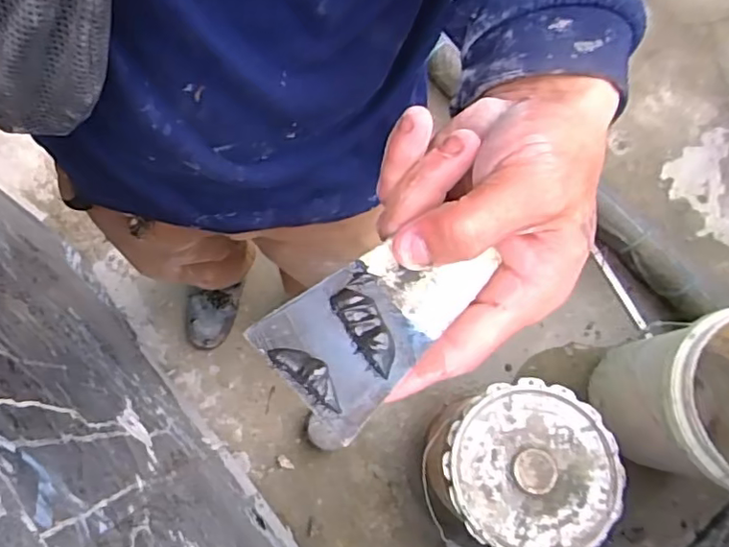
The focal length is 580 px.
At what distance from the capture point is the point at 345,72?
14.63 inches

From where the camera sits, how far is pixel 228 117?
1.154 ft

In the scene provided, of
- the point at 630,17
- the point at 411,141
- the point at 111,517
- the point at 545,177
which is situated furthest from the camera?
the point at 111,517

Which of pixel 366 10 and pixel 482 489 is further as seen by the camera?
pixel 482 489

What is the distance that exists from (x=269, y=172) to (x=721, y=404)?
1180 mm

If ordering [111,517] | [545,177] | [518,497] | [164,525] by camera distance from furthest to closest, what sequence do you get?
[518,497] → [164,525] → [111,517] → [545,177]

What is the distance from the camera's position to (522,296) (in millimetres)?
231

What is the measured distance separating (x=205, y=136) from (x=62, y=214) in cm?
108.9

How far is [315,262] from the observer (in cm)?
69.3

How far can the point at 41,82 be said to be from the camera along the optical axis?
0.260m

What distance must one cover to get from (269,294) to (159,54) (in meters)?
1.023

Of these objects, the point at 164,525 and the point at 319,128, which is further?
the point at 164,525

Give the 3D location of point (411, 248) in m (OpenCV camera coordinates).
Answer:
(0.015, -0.010, 0.228)

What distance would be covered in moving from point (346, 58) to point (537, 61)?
131 millimetres

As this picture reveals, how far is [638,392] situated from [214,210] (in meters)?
0.913

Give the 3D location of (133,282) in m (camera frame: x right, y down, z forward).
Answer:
(-0.530, 0.021, 1.241)

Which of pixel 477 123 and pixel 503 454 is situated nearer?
pixel 477 123

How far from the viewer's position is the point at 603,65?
0.883 feet

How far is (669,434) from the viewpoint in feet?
3.338

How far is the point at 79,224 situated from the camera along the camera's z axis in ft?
4.141

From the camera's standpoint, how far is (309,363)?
21.3 centimetres

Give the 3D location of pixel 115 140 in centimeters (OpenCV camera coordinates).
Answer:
(-17.0, -9.0, 36.8)

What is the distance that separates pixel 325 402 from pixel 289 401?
1065 millimetres
